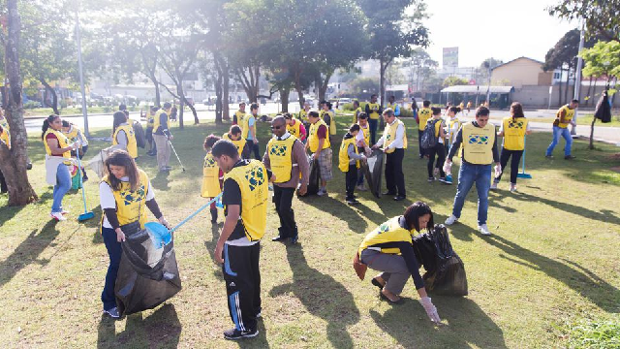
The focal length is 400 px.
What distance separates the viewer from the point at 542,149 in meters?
14.6

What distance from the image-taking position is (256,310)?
4.02 meters

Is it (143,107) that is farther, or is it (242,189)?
(143,107)

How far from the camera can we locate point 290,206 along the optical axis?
5.89 m

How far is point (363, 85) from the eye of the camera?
73.8m

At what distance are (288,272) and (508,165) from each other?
925cm

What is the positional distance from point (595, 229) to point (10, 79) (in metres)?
10.8

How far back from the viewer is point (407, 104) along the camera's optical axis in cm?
4072

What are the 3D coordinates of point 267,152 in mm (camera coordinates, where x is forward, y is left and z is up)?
(5855, 622, 322)

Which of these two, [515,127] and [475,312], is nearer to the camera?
[475,312]

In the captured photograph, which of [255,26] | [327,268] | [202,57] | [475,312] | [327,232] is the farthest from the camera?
[202,57]

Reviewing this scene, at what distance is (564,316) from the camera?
4.04m

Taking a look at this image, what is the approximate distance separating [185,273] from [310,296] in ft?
5.56

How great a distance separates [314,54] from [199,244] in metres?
11.9

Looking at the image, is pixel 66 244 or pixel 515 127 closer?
pixel 66 244

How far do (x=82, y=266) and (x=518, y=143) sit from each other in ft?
27.5

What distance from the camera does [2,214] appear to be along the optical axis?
748cm

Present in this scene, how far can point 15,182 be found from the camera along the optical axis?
7.91m

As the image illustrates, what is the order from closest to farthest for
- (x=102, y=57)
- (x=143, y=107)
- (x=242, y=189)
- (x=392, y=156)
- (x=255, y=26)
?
(x=242, y=189) → (x=392, y=156) → (x=255, y=26) → (x=102, y=57) → (x=143, y=107)

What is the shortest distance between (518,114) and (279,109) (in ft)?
128

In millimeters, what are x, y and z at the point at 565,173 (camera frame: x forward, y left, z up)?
(10617, -6828, 39)

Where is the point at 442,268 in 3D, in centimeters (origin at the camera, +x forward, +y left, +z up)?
(424, -141, -100)

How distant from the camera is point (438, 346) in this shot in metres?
3.58
